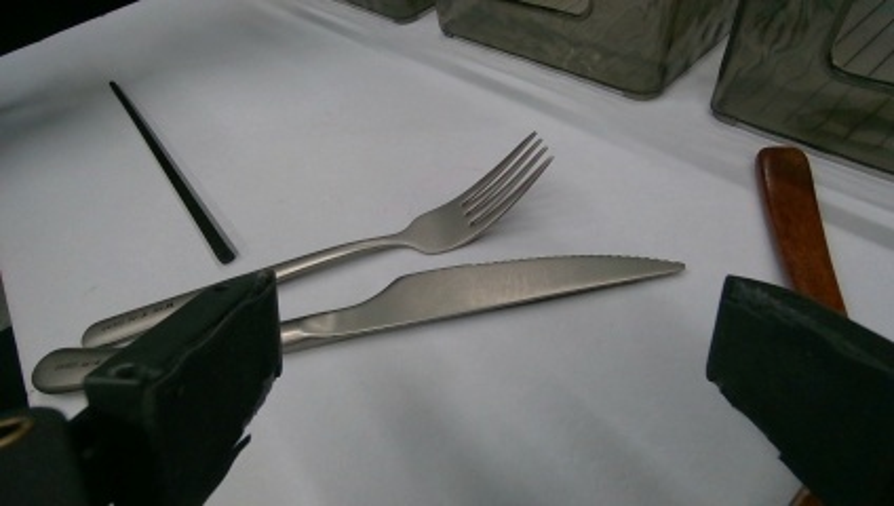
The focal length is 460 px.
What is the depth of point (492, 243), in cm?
17.4
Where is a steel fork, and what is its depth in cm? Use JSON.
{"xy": [422, 226], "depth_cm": 18.4}
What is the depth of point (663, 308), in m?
0.144
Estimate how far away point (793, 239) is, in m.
0.146
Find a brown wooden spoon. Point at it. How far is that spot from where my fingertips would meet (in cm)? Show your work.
Where the fingertips would meet: pixel (482, 279), depth ~ 11.2 cm
Brown wooden spoon: pixel (795, 216), depth ~ 15.1 cm
Ahead = object depth - fingertip depth = 15.1 - 11.2 = 3.9 cm
Right of the fingertips ~ 10.7 cm
Down from the fingertips ~ -1.9 cm
Distance = sqrt(ahead**2 + right**2 + down**2) = sqrt(3.9**2 + 10.7**2 + (-1.9)**2) = 11.5 cm
